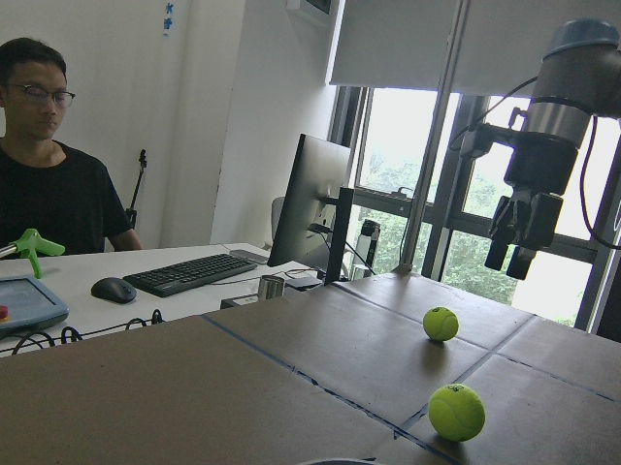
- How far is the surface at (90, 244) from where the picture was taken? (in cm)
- 146.2 cm
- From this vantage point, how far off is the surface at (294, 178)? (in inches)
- 40.3 in
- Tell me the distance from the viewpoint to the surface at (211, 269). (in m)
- 1.345 m
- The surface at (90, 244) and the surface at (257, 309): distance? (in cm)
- 85.6 cm
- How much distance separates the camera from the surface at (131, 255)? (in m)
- 1.397 m
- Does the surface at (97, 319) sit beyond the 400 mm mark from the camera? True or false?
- true
